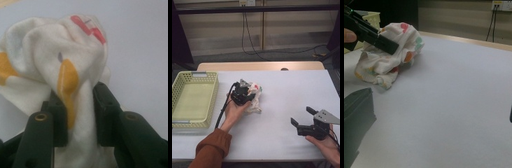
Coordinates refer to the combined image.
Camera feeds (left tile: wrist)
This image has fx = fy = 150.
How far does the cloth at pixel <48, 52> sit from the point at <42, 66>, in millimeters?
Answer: 9 millimeters.
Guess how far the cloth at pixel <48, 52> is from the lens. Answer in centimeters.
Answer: 8.2 centimeters.
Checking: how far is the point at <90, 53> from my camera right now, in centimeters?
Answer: 8.6 centimeters.
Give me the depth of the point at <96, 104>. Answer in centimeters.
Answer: 8.6 centimeters.
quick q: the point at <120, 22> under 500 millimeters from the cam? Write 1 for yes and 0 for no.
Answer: 1
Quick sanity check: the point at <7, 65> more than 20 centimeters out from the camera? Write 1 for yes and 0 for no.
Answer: 0
